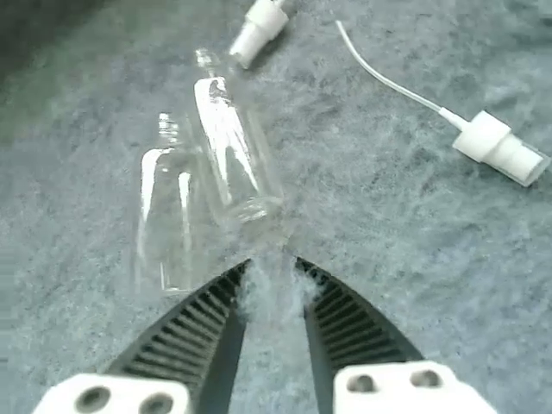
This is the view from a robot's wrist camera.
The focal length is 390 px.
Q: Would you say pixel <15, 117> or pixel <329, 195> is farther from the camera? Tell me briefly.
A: Pixel <15, 117> is further.
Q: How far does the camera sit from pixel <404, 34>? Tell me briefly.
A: Somewhere near 223 millimetres.
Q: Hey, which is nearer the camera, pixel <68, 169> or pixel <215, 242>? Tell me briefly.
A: Pixel <215, 242> is nearer.
